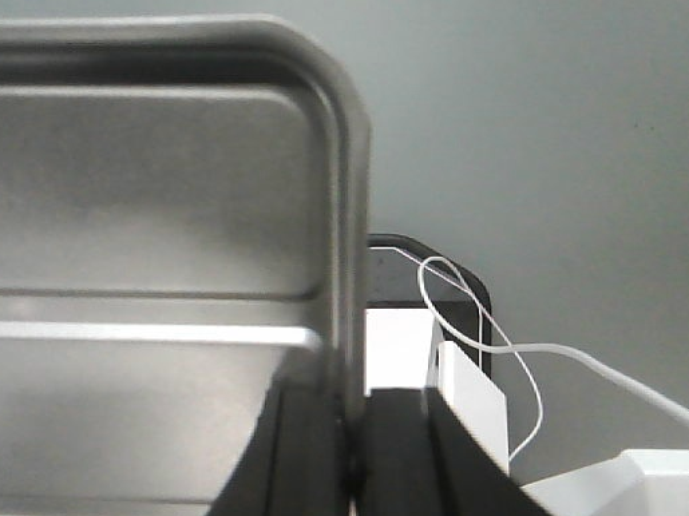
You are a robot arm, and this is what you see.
From where the camera stands, is pixel [142, 182] or pixel [531, 3] closer?
=> That's pixel [142, 182].
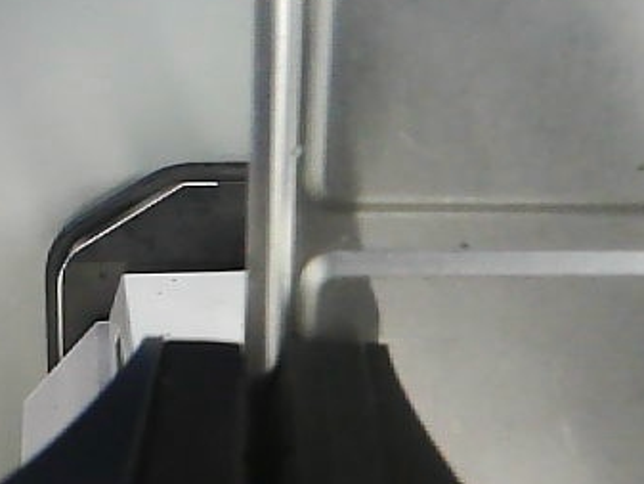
From where the camera stands, is pixel [37, 243] or pixel [482, 176] closer?
=> That's pixel [482, 176].
